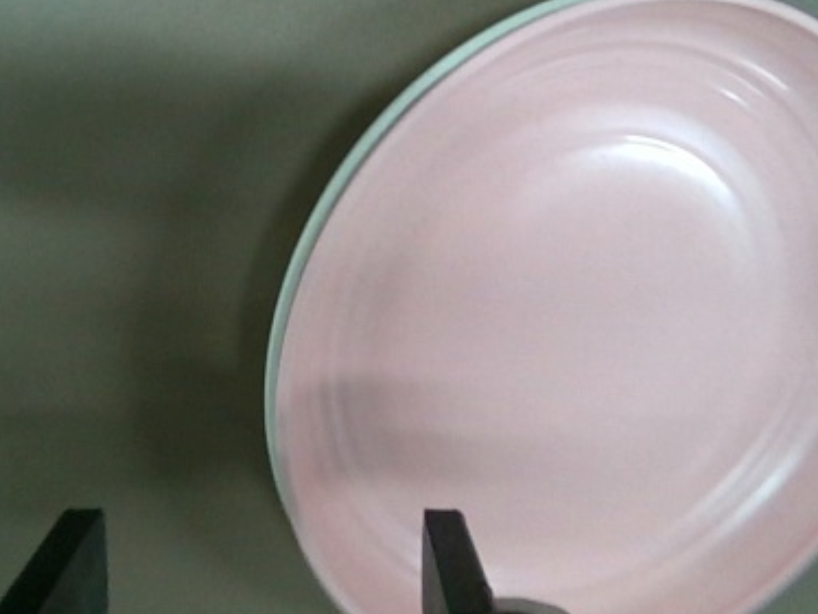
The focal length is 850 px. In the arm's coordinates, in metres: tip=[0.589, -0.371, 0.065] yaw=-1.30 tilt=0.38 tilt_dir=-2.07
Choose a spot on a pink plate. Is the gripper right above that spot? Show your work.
Pink plate: at (611, 296)
Spot straight below the gripper: (205, 380)
Error right in the image ≈ 0.115 m
Error up in the image ≈ 0.014 m
Image right, in the arm's axes = (cos(yaw), sin(yaw)) = (cos(-1.30), sin(-1.30)) = (0.267, -0.964)
Image up, in the arm's axes = (-sin(yaw), cos(yaw)) = (0.964, 0.267)
Move = error right * image right + error up * image up = 0.115 * (0.267, -0.964) + 0.014 * (0.964, 0.267) = (0.044, -0.107) m
Target = tip + move = (0.589, -0.371) + (0.044, -0.107) = (0.633, -0.478) m
Distance to move = sqrt(0.044^2 + (-0.107)^2) = 0.116 m
Lined up (within 0.02 m)? 0.116 >= 0.02, so no
